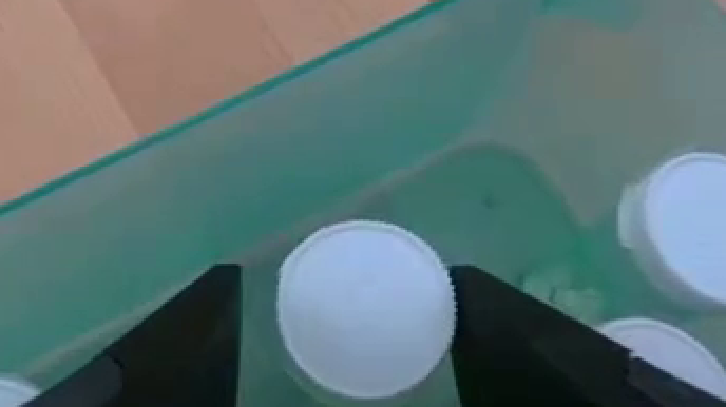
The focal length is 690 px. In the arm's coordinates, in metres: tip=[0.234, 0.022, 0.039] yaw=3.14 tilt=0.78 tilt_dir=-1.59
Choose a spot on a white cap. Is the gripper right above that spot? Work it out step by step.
White cap: pixel (710, 230)
Where the gripper would land: (355, 290)
Gap right in the picture: about 0.057 m
Gap up in the picture: about 0.009 m
Picture right, in the arm's axes = (cos(yaw), sin(yaw)) = (cos(3.14), sin(3.14)) = (-1.000, 0.002)
Picture up, in the arm's axes = (-sin(yaw), cos(yaw)) = (-0.002, -1.000)
Move = gap right * picture right + gap up * picture up = 0.057 * (-1.000, 0.002) + 0.009 * (-0.002, -1.000) = (-0.057, -0.009) m
Target = tip + move = (0.234, 0.022) + (-0.057, -0.009) = (0.177, 0.013) m
Length of the move = sqrt((-0.057)^2 + (-0.009)^2) = 0.058 m
Lined up (within 0.02 m)? 0.058 >= 0.02, so no
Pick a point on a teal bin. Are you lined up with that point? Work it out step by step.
Teal bin: pixel (471, 129)
Where the gripper would land: (355, 290)
Gap right in the picture: about 0.040 m
Gap up in the picture: about 0.060 m
Picture right, in the arm's axes = (cos(yaw), sin(yaw)) = (cos(3.14), sin(3.14)) = (-1.000, 0.002)
Picture up, in the arm's axes = (-sin(yaw), cos(yaw)) = (-0.002, -1.000)
Move = gap right * picture right + gap up * picture up = 0.040 * (-1.000, 0.002) + 0.060 * (-0.002, -1.000) = (-0.040, -0.060) m
Target = tip + move = (0.234, 0.022) + (-0.040, -0.060) = (0.194, -0.038) m
Length of the move = sqrt((-0.040)^2 + (-0.060)^2) = 0.072 m
Lined up (within 0.02 m)? 0.072 >= 0.02, so no
